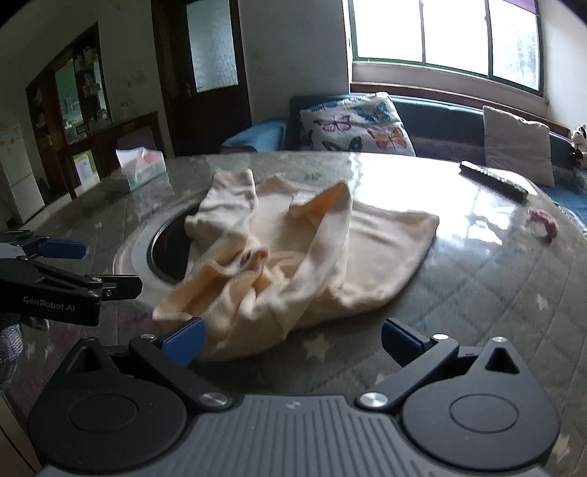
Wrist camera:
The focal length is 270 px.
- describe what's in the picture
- A crumpled beige cloth lies on a dark table with a star pattern, with a black gripper in the foreground and a sofa with cushions by a window behind.
- For my depth test, please say which of the spot located at (495, 312) and the spot at (496, 212) is the farther object. Tell me briefly.
- The spot at (496, 212) sits farther back.
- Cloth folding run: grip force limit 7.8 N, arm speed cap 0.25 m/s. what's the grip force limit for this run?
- The grip force limit is 7.8 N.
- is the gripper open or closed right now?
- Open
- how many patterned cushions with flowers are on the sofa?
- Just one
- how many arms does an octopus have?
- An octopus has eight arms.
- How far from the camera would you say the remote located at (493, 180) is? Tell me briefly.
- It's about 42.6 centimetres away.
- Find the distance between the spot at (88, 376) and the spot located at (495, 312). Tell me briefly.
- It comes to 29.0 centimetres.
